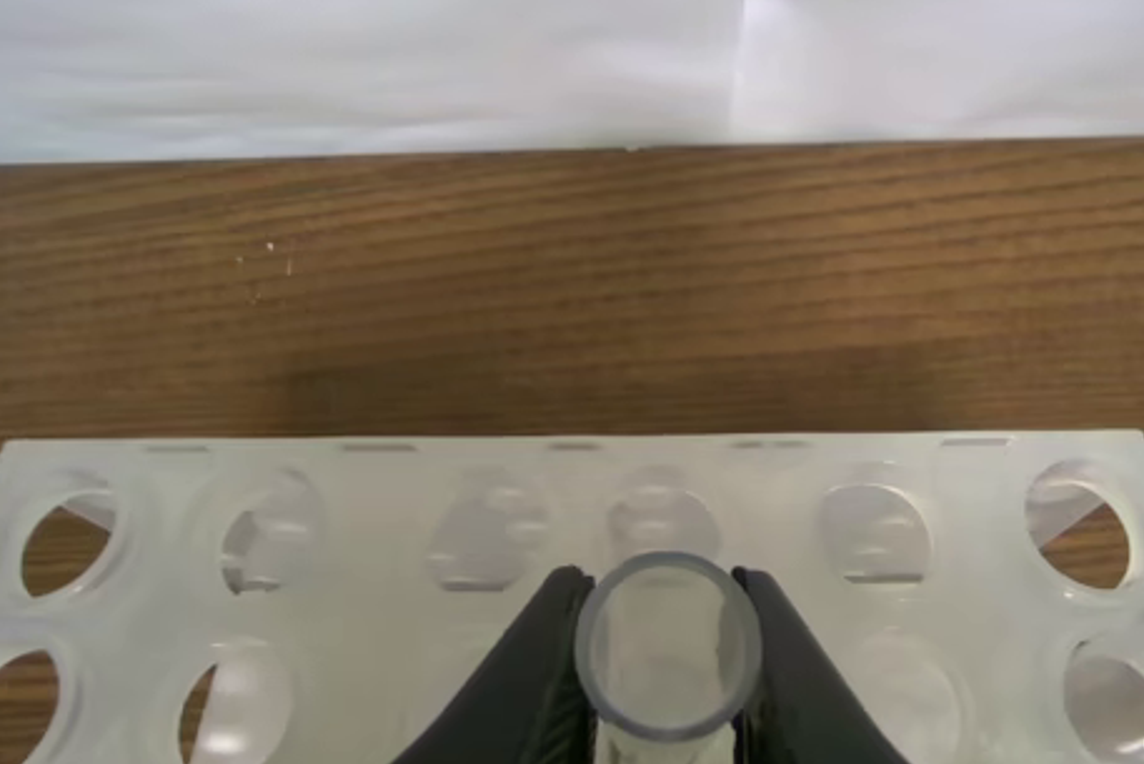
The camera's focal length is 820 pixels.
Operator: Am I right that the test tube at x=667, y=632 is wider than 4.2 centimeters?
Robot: no
